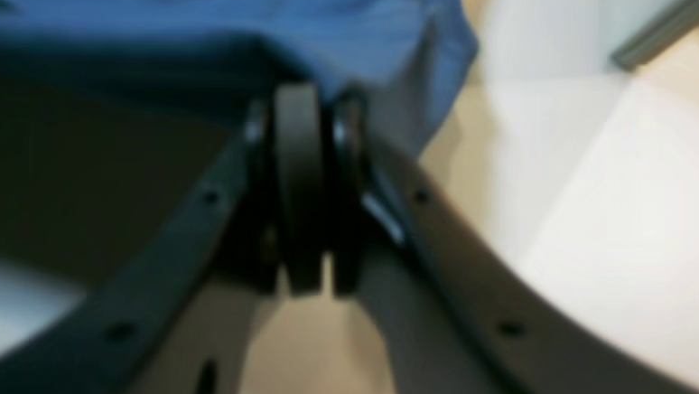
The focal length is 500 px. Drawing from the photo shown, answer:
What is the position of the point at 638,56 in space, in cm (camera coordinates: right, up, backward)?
(20.1, 9.9, -35.2)

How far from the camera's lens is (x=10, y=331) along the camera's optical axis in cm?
19.3

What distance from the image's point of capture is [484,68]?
35.5cm

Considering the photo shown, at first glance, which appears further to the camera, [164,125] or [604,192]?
[604,192]

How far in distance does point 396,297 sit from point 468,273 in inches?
0.74

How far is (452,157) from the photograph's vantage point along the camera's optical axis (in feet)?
1.030

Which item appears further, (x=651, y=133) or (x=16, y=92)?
(x=651, y=133)

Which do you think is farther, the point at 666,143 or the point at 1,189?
the point at 666,143

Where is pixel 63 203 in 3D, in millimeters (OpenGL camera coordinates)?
(-129, -3, -217)

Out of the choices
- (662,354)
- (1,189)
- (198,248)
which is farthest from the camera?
(662,354)

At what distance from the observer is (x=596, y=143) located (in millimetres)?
355

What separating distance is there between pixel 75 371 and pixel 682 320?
0.351m

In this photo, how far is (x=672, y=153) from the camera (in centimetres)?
37.0

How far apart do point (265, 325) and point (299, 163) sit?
0.532 feet

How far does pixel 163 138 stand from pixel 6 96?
0.247ft

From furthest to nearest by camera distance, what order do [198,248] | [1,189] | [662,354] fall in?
[662,354], [1,189], [198,248]

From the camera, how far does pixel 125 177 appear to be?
0.227 meters

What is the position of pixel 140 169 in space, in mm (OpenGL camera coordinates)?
(-100, 13, -230)

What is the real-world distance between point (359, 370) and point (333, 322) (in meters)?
0.026

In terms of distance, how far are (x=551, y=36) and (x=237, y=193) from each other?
0.372 meters

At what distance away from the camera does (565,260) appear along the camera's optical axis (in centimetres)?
30.8

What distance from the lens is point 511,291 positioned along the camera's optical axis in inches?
2.59

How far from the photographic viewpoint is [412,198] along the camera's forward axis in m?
0.084
